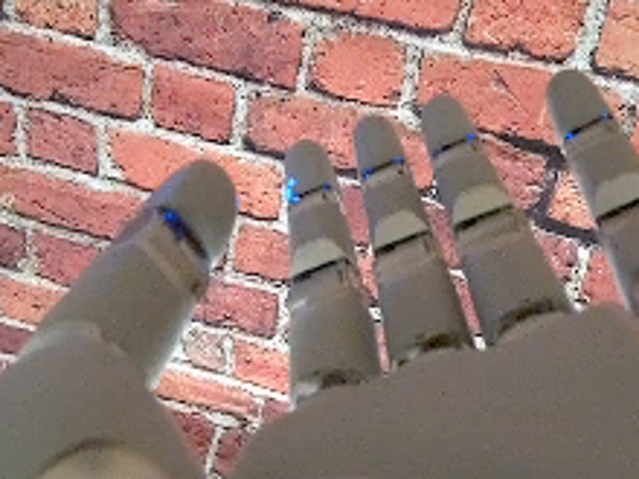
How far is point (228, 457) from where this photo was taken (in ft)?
2.69

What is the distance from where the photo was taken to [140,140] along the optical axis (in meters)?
0.66

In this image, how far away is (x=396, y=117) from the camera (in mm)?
585

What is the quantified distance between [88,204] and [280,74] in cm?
26.1

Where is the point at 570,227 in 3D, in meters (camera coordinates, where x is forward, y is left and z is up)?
(0.593, -0.236, 0.011)

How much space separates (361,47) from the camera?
0.57 metres

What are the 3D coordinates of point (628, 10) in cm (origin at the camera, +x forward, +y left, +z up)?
(50.9, -25.4, 17.3)

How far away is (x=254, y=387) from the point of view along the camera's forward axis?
2.514ft

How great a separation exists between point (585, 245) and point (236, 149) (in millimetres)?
345

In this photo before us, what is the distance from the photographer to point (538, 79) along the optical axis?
0.55 meters

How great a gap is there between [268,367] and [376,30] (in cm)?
37.2

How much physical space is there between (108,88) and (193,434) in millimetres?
405

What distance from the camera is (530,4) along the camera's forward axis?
52.5 cm

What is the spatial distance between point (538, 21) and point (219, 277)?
40.0cm

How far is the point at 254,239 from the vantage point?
0.68m

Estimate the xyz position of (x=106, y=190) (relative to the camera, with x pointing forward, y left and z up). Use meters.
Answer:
(0.694, 0.223, 0.049)

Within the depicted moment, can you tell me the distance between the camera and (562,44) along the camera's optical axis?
53.2 cm
